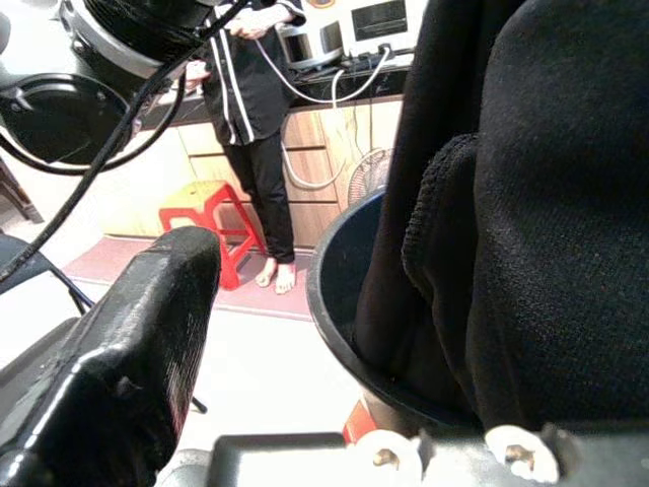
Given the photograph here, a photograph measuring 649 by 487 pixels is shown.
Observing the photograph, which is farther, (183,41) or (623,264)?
(183,41)

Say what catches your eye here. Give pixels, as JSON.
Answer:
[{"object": "black bucket", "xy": [340, 305]}]

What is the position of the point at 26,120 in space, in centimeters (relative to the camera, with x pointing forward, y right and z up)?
(23.7, -17.3, 6.9)

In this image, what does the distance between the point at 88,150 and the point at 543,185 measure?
264 mm

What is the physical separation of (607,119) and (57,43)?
27.1cm

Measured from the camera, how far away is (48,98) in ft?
0.759

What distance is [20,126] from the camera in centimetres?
23.8

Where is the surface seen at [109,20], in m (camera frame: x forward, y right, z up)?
(0.219, -0.116, 0.117)

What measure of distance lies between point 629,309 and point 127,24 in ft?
0.828

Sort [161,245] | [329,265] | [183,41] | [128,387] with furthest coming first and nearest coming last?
[329,265], [183,41], [161,245], [128,387]

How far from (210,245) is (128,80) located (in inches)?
7.73

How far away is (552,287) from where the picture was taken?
7.8 cm

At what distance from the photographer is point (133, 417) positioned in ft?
0.204

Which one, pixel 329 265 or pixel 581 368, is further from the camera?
pixel 329 265

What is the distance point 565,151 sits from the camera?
0.076m

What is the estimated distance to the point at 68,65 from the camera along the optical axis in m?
0.231

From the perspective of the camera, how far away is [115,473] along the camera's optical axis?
0.061 meters

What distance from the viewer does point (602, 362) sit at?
0.072 meters
